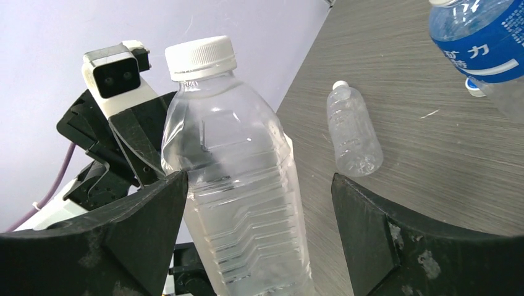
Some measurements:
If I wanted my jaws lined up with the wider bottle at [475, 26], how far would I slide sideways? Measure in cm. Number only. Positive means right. 14.8
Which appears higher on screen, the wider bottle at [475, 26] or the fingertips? the wider bottle at [475, 26]
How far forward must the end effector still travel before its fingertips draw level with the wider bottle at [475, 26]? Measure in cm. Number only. 9.9
